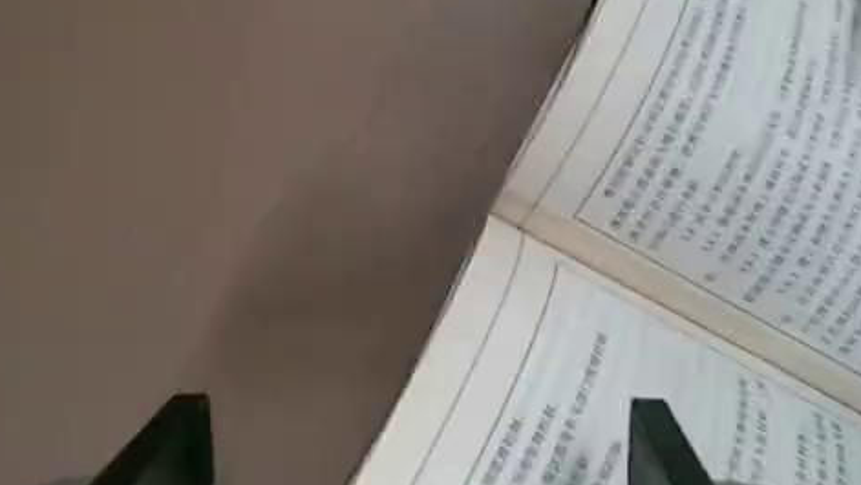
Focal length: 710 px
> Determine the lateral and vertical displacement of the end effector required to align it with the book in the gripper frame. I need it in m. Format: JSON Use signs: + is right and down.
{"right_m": 0.098, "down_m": -0.030}
